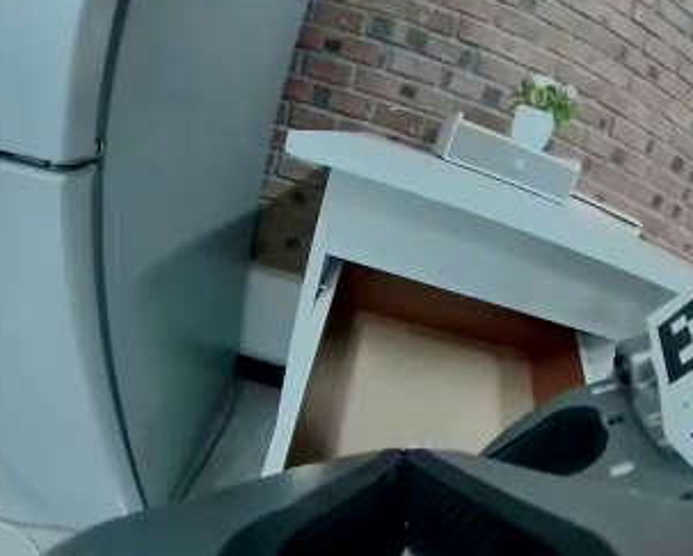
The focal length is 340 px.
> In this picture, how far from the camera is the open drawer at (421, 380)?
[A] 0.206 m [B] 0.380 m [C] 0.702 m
B
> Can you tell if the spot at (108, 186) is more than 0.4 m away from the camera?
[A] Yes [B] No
B
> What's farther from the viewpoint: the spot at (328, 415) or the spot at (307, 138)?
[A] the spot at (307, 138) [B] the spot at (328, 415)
B
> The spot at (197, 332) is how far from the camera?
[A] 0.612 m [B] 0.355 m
A
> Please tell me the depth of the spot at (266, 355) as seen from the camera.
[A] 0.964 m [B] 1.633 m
A
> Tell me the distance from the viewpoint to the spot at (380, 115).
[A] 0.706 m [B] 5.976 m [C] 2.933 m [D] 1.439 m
A
